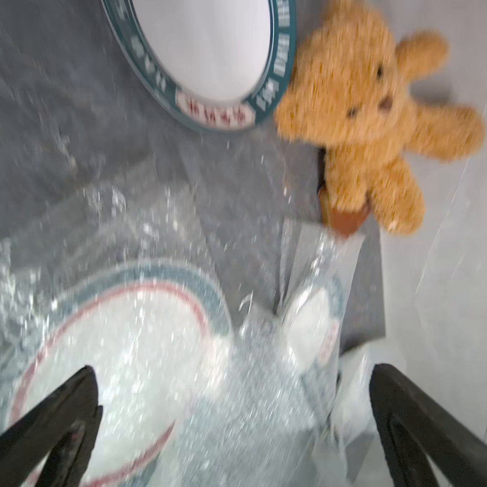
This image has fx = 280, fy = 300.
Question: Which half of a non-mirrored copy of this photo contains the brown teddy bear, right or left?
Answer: Right

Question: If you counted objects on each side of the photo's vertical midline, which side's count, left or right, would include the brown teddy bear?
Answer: Right

